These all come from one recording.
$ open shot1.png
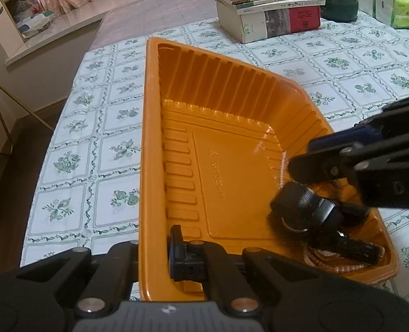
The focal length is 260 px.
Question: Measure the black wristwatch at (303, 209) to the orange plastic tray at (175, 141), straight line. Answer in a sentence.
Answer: Taking depth into account, the black wristwatch at (303, 209) and the orange plastic tray at (175, 141) are 0.133 m apart.

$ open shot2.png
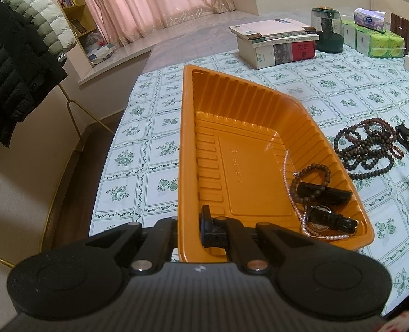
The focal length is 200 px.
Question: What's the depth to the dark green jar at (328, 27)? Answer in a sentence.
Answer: The range from the camera to the dark green jar at (328, 27) is 0.443 m.

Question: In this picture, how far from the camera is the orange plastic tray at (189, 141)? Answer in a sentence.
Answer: The camera is separated from the orange plastic tray at (189, 141) by 0.156 m.

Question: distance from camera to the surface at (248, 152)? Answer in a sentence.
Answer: The photo places the surface at (248, 152) at a depth of 0.265 m.

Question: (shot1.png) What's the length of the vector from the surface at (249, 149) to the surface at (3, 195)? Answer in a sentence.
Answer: In the real scene, the surface at (249, 149) and the surface at (3, 195) are separated by 1.359 m, point to point.

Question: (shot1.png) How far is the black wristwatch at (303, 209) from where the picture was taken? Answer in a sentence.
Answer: The black wristwatch at (303, 209) lies at roughly 0.187 m from the camera.

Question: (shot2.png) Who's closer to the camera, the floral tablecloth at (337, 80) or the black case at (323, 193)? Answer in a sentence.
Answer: Of the floral tablecloth at (337, 80) and the black case at (323, 193), the lower depth value goes to the black case.

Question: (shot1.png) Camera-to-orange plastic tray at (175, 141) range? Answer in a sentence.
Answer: From the lens, the orange plastic tray at (175, 141) is about 0.248 m away.

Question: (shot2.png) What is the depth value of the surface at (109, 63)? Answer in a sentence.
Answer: The scene depth at the surface at (109, 63) is 1.241 m.

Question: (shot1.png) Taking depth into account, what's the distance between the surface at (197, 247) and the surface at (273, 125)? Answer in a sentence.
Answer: The distance of the surface at (197, 247) from the surface at (273, 125) is about 0.264 m.

